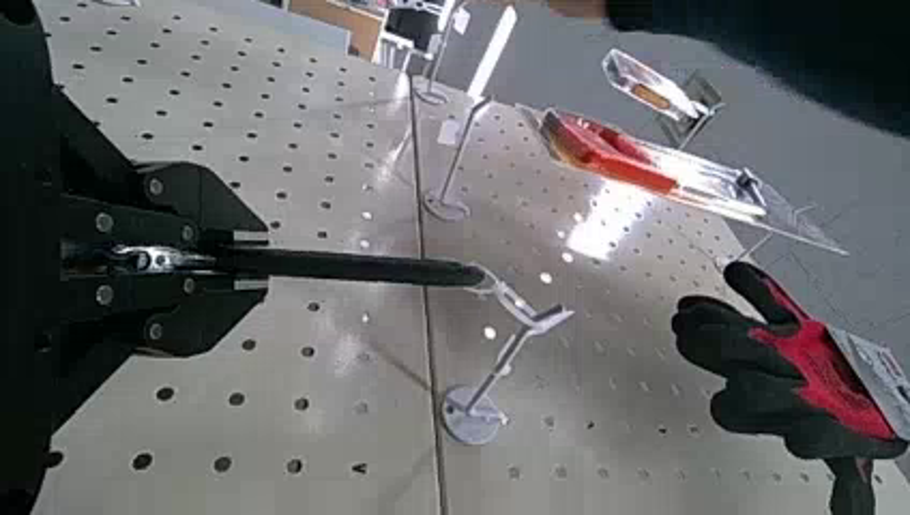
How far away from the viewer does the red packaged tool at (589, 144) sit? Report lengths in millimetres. About 333 mm.
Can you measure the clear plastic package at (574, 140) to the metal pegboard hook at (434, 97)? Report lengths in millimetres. About 195 mm.
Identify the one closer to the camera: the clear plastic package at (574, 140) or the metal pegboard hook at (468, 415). The metal pegboard hook.
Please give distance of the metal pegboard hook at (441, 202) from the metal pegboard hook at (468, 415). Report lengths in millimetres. About 173 mm.
